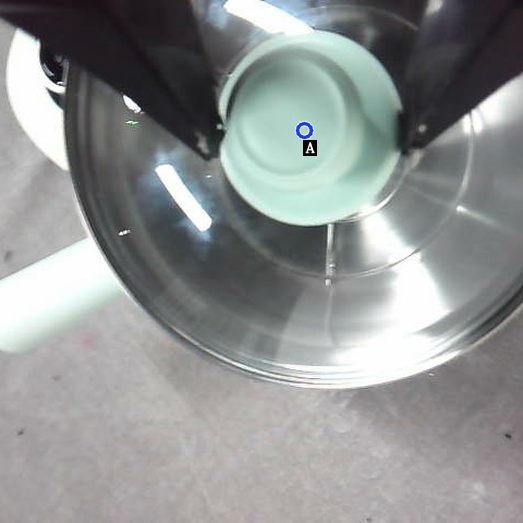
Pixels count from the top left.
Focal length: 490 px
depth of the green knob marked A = 10.6 cm
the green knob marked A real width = 4.2 cm
